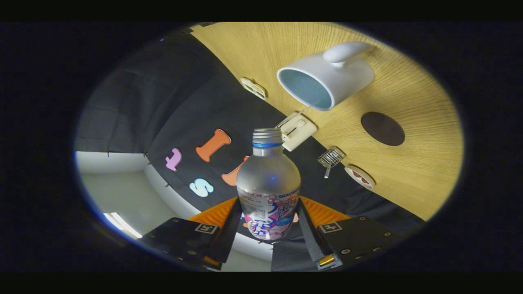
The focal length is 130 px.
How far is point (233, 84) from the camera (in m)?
0.745
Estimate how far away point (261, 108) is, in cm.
77.7
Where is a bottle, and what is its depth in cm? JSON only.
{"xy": [267, 179], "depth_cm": 10.4}
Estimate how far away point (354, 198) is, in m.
0.879
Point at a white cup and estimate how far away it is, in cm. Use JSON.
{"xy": [325, 76], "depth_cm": 7.6}
